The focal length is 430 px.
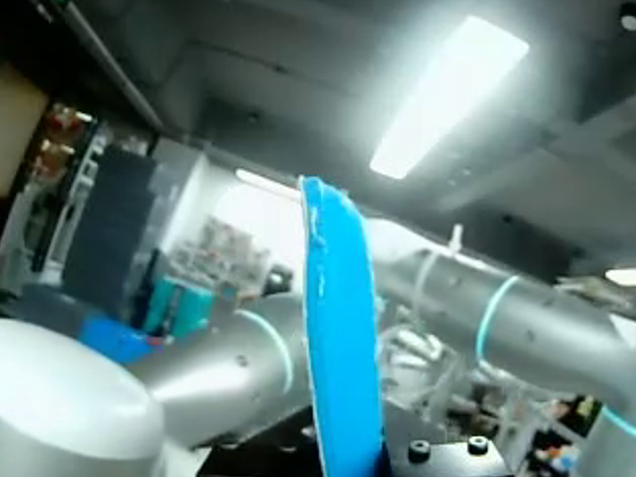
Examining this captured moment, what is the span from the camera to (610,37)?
2.119m

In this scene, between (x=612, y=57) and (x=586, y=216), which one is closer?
(x=612, y=57)

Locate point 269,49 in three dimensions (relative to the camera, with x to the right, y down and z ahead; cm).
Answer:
(-55.2, -201.8, 426.6)

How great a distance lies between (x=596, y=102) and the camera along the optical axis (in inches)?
98.34

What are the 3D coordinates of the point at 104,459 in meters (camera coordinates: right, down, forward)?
(-0.072, 0.071, 0.115)

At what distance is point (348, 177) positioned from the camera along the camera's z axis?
20.804 ft

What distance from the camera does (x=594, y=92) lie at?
2.541 meters

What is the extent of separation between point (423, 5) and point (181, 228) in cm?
517.5

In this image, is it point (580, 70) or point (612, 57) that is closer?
point (612, 57)

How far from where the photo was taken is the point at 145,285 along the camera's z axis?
1.976 meters

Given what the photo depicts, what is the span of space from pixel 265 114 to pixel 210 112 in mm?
1050

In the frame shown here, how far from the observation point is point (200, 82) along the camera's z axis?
5721mm

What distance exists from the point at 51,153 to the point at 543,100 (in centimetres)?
444.8

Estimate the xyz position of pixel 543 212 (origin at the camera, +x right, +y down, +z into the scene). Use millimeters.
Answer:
(2976, -374, 5137)

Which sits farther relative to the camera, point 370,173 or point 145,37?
point 370,173

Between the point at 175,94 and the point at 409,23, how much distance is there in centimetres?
355.2

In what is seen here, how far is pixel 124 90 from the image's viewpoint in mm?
4750

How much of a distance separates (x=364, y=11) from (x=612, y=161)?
7.848 ft

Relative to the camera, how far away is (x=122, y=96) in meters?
5.286

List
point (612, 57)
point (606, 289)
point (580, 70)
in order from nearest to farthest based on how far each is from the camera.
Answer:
point (612, 57)
point (580, 70)
point (606, 289)

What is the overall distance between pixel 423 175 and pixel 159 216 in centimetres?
451.9

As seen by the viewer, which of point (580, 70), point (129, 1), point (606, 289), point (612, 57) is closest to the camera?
point (612, 57)

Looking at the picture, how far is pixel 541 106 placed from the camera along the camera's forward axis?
113.58 inches
